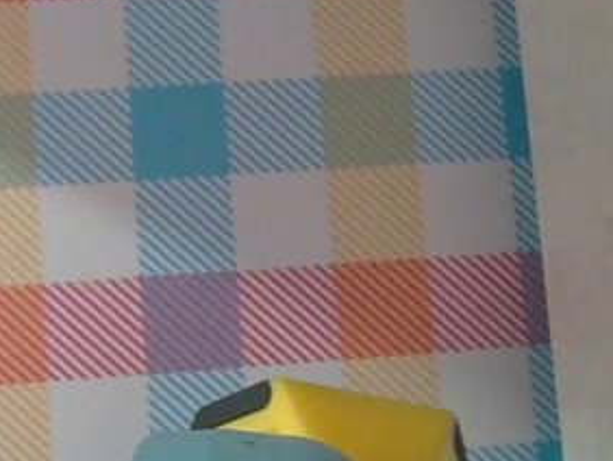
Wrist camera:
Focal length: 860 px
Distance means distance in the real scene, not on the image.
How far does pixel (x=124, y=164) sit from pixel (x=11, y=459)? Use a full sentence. The Euclidean distance from pixel (x=11, y=459) to pixel (x=124, y=164) measures 0.28 m.
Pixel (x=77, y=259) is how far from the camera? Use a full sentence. The image puts pixel (x=77, y=259) at a depth of 0.75 m.
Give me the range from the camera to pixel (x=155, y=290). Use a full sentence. The distance from the camera to pixel (x=155, y=290) is 0.76 m.
